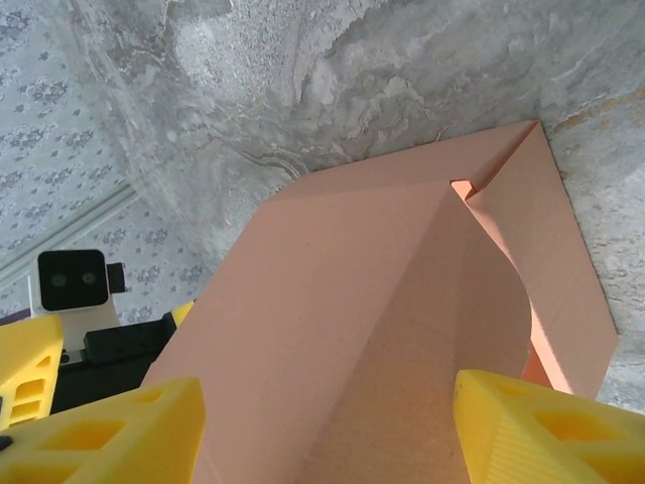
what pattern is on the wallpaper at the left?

It has a repeating floral pattern.

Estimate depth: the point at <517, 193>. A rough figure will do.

around 115mm

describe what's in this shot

A brown cardboard box sits on a grey marbled surface between yellow gripper fingers, with another yellow-tipped black device and patterned wallpaper at the left.

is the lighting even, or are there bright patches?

It's uneven, with a brighter patch on the grey surface near the top.

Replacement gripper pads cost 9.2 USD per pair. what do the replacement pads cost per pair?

They cost 9.2 USD per pair.

